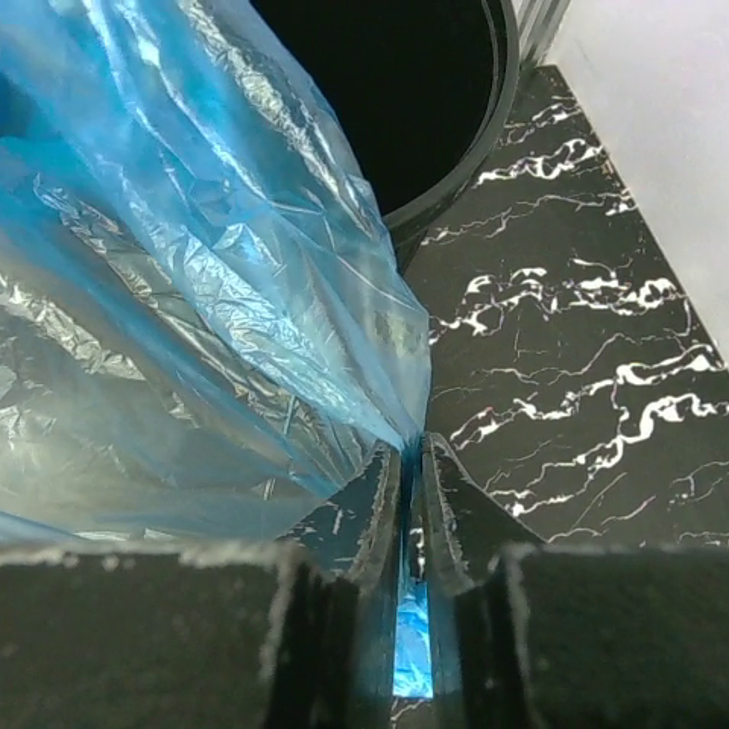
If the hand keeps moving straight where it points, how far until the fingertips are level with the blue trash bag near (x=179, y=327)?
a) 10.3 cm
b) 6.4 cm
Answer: b
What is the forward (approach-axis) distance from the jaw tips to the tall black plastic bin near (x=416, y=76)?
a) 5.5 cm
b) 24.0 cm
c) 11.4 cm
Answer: b
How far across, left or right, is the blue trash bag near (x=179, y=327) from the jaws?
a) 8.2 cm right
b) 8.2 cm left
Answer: b
